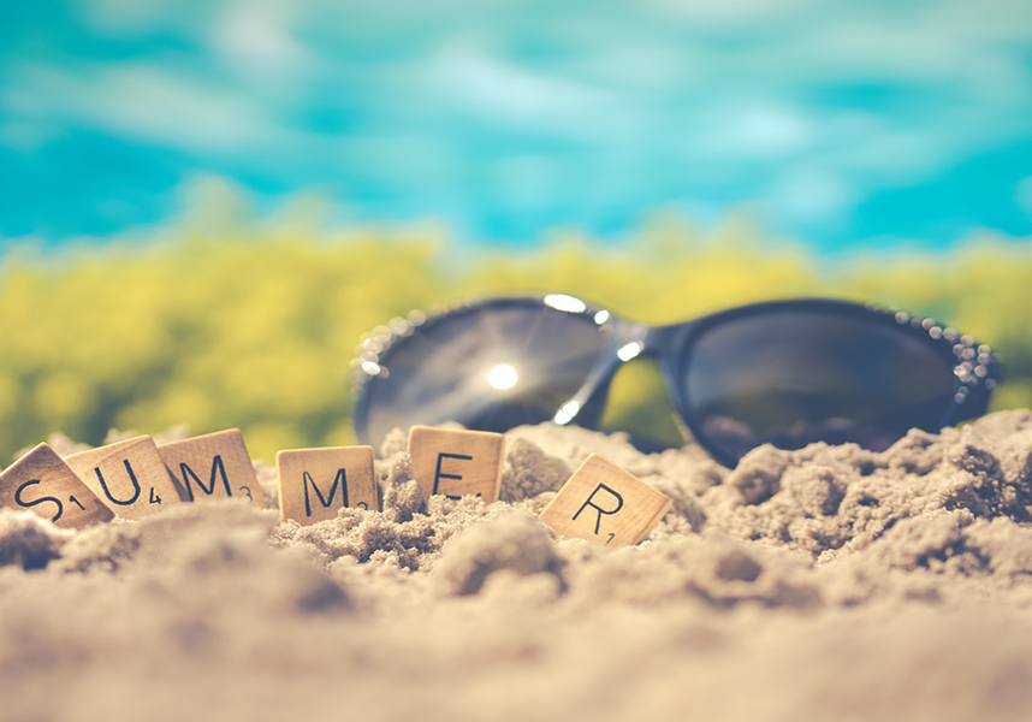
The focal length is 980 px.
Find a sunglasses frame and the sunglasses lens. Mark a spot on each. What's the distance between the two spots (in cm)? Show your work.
Sunglasses frame: pixel (674, 351), depth ≈ 24.6 cm
Sunglasses lens: pixel (812, 382), depth ≈ 23.7 cm
Gap in the image plane ≈ 3.3 cm
Depth gap = 24.6 − 23.7 = 0.9 cm
Straight-line distance = √(gap in the image plane² + depth gap²) = √(3.3² + 0.9²) = 3.4 cm
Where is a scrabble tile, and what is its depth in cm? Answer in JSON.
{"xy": [605, 504], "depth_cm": 15.6}
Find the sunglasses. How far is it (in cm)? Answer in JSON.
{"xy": [693, 361], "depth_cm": 24.5}
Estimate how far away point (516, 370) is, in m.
0.26
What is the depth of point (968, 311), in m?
0.32
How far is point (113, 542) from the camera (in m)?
0.13
